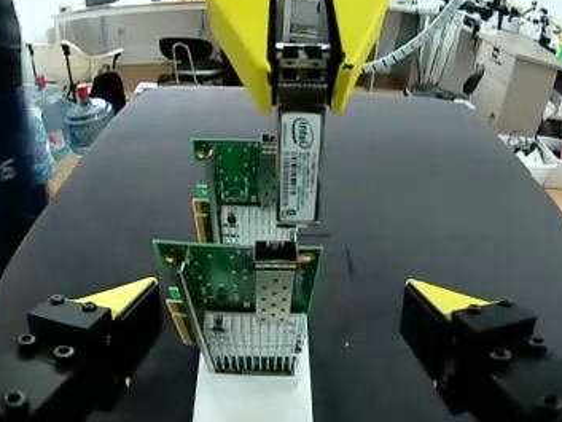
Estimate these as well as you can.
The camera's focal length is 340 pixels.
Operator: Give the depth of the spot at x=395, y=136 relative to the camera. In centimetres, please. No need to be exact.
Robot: Its depth is about 49 cm.
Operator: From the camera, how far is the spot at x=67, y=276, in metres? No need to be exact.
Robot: I'd estimate 0.27 m.
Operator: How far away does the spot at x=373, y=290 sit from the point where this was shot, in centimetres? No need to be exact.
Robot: 29 cm.
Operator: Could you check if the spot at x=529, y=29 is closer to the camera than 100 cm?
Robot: no
